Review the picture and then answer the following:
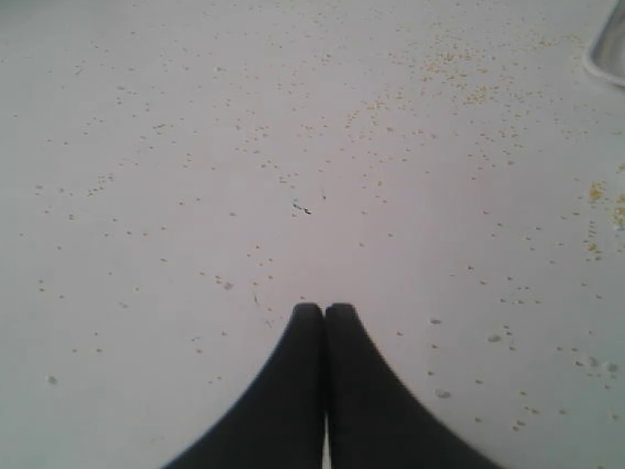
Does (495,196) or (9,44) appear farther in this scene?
(9,44)

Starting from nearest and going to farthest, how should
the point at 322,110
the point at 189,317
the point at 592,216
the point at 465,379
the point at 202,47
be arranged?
1. the point at 465,379
2. the point at 189,317
3. the point at 592,216
4. the point at 322,110
5. the point at 202,47

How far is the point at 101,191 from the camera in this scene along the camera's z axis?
35.0cm

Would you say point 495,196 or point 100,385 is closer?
point 100,385

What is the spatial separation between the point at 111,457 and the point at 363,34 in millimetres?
381

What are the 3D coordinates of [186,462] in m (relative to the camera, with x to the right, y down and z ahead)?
(-0.015, 0.027, 0.065)

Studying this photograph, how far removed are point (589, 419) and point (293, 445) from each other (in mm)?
217

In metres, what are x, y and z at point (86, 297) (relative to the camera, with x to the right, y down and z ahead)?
(-0.121, 0.033, 0.294)

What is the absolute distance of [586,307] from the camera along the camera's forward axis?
0.906ft

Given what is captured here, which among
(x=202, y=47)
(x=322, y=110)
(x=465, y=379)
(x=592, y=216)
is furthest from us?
(x=202, y=47)

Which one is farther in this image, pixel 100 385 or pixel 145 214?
pixel 145 214

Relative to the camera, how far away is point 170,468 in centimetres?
6.4

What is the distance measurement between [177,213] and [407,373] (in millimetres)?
168

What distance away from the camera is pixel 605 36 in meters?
0.436

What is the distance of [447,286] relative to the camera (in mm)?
289

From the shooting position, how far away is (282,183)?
1.138 feet

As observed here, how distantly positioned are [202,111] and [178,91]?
0.036 metres

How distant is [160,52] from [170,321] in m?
0.280

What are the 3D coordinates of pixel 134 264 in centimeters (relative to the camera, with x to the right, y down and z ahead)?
(-10.0, 1.7, 30.8)

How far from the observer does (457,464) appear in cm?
6.4

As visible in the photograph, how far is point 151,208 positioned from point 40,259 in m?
0.067

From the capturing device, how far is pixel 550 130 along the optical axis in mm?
370

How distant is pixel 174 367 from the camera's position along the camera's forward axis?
0.265 metres
